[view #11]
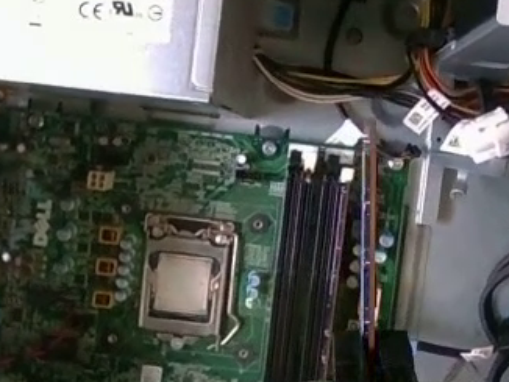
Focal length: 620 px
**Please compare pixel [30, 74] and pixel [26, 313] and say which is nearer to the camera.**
pixel [30, 74]

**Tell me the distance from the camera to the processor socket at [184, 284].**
35.5 centimeters

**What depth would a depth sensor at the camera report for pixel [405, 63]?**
35.0 centimeters

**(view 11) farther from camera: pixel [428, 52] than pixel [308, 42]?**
no

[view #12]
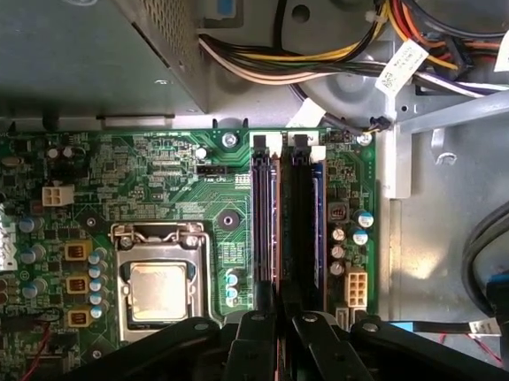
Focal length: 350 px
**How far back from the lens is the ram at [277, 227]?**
16.5 centimeters

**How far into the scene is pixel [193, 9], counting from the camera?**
15.0 centimeters

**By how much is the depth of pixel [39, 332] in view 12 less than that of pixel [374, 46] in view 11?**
15.8 centimeters

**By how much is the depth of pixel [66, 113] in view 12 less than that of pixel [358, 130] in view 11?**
16.4 centimeters

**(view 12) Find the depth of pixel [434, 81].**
17.2 centimeters

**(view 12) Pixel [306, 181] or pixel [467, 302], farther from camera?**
pixel [467, 302]

